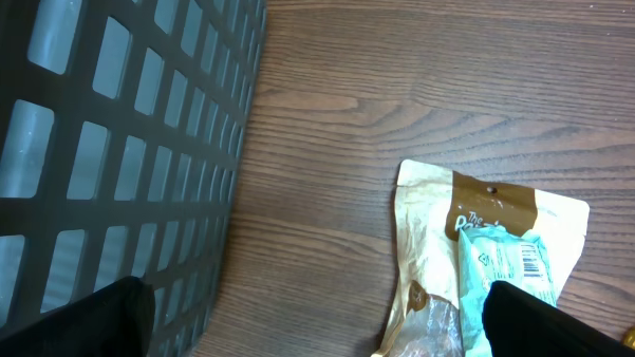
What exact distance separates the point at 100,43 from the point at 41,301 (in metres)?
0.081

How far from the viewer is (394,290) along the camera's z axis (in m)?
0.299

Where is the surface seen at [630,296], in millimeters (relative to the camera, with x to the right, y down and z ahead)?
(248, 94, 275)

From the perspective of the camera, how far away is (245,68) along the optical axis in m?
0.268

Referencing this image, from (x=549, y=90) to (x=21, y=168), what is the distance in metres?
0.355

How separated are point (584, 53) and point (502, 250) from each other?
192mm

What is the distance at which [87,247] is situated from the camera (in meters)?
0.116

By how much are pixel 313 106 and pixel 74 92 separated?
0.237 meters

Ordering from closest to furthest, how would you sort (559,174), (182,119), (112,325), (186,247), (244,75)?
(112,325), (182,119), (186,247), (244,75), (559,174)

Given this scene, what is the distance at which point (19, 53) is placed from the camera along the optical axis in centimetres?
8.3

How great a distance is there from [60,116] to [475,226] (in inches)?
10.68

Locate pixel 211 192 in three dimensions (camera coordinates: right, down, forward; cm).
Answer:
(-7.3, 1.0, 23.7)

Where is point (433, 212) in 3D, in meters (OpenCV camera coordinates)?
(0.091, 0.027, 0.272)

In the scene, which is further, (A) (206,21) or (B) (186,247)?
(B) (186,247)

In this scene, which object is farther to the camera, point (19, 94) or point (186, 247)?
point (186, 247)

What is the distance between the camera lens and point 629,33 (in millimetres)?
292

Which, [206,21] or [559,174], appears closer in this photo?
[206,21]

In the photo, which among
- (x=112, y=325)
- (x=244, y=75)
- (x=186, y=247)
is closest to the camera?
(x=112, y=325)

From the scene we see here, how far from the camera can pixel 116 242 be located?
0.133 metres

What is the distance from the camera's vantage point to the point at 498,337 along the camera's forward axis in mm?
90

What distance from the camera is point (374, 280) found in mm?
302

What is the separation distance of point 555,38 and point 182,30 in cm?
31.1

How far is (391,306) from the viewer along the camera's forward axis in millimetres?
298
